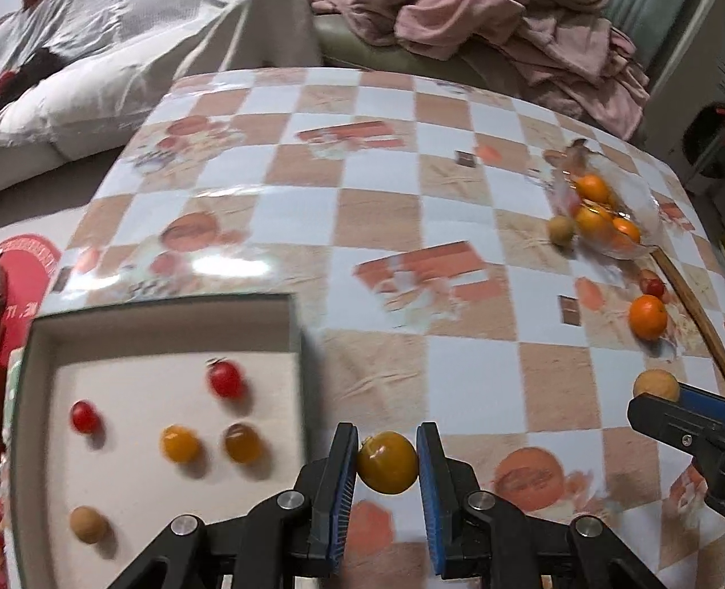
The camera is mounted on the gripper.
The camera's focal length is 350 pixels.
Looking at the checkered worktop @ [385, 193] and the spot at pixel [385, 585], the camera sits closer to the spot at pixel [385, 585].
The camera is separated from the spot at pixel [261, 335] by 21.1 centimetres.
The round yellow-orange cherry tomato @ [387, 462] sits 10.3 centimetres from the camera.
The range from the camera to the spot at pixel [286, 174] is 28.9 centimetres.
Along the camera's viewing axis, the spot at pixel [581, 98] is 62.6 centimetres out.
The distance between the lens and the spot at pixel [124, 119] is 80.2 centimetres.
